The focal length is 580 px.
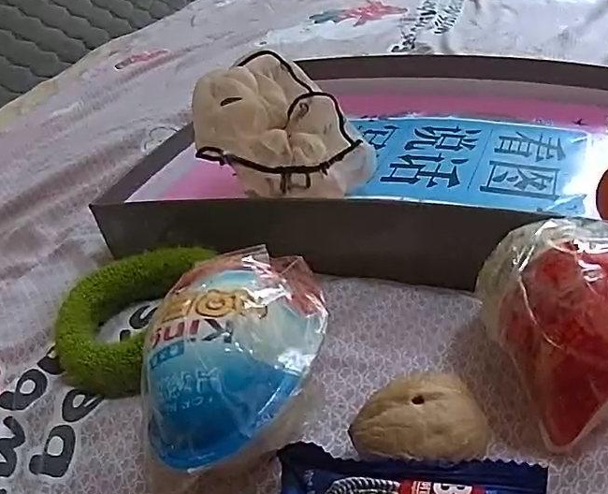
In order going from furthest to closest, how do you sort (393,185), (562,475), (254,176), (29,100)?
1. (29,100)
2. (393,185)
3. (254,176)
4. (562,475)

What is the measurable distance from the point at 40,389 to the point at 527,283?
0.586 ft

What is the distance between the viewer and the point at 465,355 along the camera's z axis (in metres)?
0.179

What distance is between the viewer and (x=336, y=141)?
0.875 ft

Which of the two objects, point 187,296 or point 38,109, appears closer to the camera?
point 187,296

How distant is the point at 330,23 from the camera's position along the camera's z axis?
2.063ft

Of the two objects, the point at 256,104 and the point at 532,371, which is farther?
the point at 256,104

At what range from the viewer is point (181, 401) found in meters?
0.133

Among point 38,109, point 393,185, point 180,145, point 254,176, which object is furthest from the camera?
point 38,109

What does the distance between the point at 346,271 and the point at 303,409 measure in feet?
0.313

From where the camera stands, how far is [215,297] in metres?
0.147

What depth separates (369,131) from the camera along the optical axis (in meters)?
0.358

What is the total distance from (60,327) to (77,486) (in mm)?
68

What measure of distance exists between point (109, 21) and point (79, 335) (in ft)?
3.250

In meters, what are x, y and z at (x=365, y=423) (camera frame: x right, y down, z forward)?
(0.015, 0.044, 0.139)

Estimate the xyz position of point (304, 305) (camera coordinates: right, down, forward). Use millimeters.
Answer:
(0, 16, 154)

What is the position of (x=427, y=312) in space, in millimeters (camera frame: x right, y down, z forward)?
(44, 23, 202)

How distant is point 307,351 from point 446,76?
0.306 meters

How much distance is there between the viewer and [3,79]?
0.815m

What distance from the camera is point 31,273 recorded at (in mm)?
305

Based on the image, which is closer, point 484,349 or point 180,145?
point 484,349

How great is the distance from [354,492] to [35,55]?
97.1 cm

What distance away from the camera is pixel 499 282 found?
154 mm
